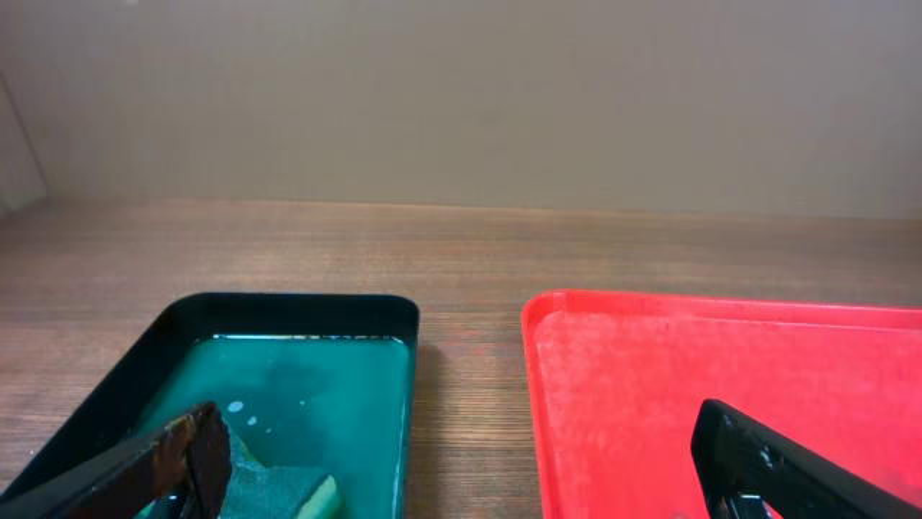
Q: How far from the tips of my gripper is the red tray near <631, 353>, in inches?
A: Estimated at 12.3 in.
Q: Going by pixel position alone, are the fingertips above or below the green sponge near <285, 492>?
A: The fingertips appear above the green sponge near <285, 492> in the 2D image.
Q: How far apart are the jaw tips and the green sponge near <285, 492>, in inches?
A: Roughly 6.8 in.
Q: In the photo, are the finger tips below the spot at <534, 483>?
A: No.
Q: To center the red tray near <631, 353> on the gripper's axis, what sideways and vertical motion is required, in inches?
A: Go 5.3 in to the right and 6.2 in down.
